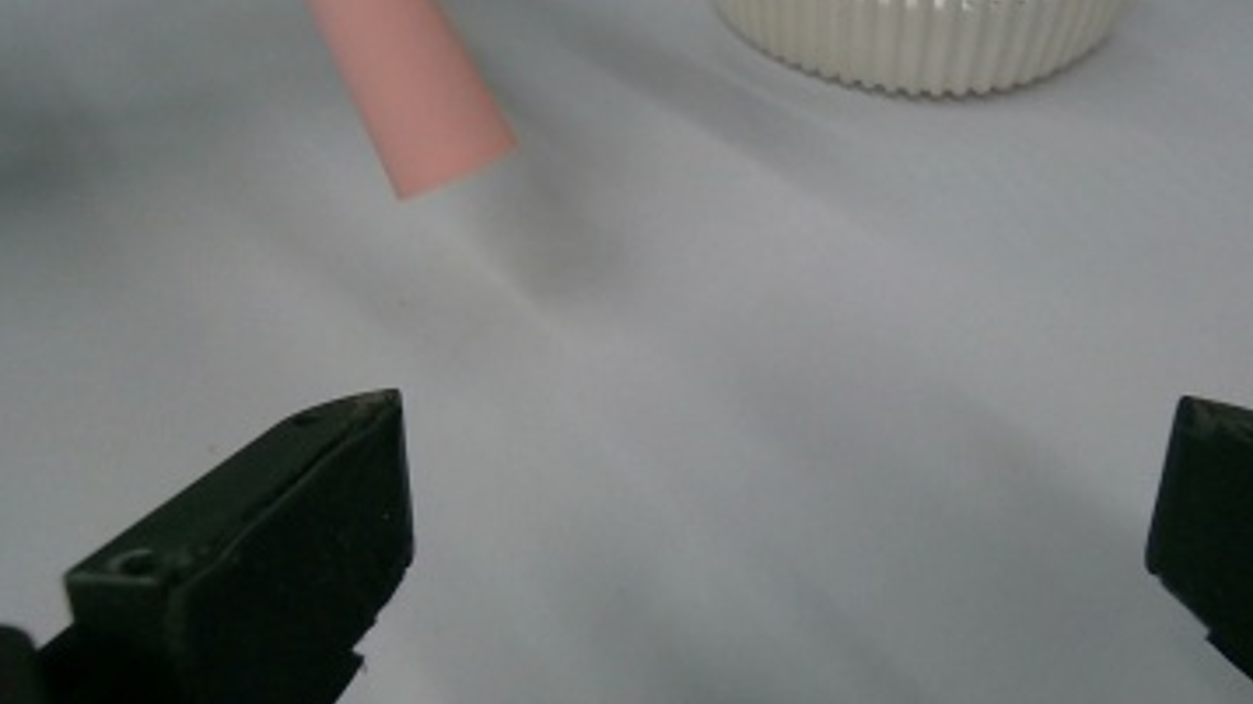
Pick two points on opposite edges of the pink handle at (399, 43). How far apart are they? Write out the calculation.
Real span ≈ 2.5 cm
Edges: (343, 70), (448, 21)
Span in the image = √((448 − 343)² + (70 − 21)²) = 116 px
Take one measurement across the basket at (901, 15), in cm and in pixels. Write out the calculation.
Real span ≈ 12.7 cm
Edges: (726, 15), (1118, 15)
Span in the image = 1118 − 726 = 392 px
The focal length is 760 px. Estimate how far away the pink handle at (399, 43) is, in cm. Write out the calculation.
Distance from the camera = focal length × real span ÷ span in the image = 760 × 2.5 ÷ 116 = 16.4 cm
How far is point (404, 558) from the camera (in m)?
0.090
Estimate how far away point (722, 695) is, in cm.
13.7
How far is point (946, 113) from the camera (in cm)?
23.8
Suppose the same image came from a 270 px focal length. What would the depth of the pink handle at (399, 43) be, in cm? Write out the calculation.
Distance from the camera = focal length × real span ÷ span in the image = 270 × 2.5 ÷ 116 = 5.8 cm
